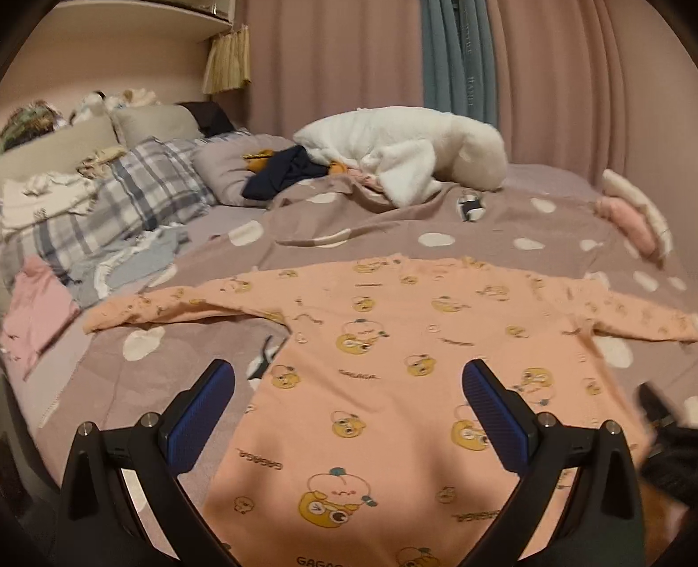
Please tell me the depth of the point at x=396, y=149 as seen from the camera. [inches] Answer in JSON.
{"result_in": 22.3}
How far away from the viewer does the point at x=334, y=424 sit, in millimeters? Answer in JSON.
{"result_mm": 177}
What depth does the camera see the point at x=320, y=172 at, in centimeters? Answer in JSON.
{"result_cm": 68.1}
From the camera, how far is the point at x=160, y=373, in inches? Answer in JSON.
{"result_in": 8.6}
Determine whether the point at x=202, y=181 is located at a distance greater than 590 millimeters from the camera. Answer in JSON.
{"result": true}
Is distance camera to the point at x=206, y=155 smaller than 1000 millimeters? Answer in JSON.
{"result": true}
